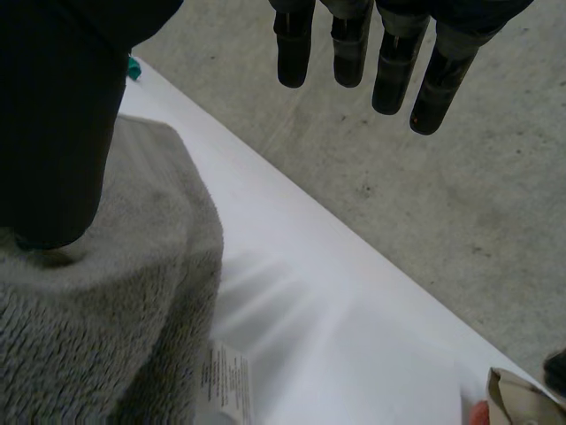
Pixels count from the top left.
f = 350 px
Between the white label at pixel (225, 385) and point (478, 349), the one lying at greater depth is point (478, 349).
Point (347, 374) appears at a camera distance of 26.6 centimetres.
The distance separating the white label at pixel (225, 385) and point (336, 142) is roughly 51.5 centimetres.
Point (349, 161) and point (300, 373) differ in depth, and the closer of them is point (300, 373).
